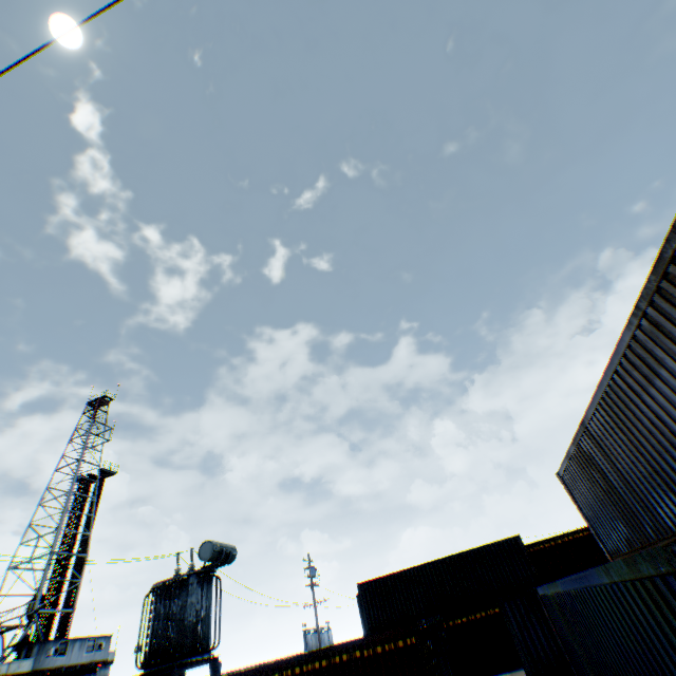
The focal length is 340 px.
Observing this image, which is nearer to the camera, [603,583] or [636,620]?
[636,620]

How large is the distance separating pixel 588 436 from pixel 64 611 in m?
47.3

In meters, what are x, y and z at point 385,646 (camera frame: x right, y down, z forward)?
(1.83, 12.00, 13.13)

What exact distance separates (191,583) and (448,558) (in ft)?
58.9

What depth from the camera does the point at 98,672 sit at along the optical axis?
102 feet

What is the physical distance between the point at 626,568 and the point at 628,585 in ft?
1.20

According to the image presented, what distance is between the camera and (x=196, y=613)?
13539 millimetres

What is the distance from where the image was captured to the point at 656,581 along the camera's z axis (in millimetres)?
2959

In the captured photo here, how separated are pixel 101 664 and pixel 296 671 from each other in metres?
32.3

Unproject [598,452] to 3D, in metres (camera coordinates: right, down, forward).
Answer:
(6.81, 3.00, 8.84)

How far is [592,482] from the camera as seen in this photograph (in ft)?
32.7

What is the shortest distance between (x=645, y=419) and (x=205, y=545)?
16.1m

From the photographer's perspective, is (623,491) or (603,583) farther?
(623,491)

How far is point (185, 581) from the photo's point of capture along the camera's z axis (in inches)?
565

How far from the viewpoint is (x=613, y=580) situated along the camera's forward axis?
3.94 m

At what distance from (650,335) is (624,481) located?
4699 millimetres

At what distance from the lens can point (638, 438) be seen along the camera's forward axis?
6875mm

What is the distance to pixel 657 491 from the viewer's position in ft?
22.9

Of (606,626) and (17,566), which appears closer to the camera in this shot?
(606,626)

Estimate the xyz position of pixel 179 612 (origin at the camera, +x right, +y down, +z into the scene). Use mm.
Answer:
(-6452, 11125, 13719)

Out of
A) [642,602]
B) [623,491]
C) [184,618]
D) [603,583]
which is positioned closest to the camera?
[642,602]

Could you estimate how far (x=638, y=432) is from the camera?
6.81 meters

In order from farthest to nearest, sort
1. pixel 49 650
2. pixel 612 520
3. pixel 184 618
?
1. pixel 49 650
2. pixel 184 618
3. pixel 612 520
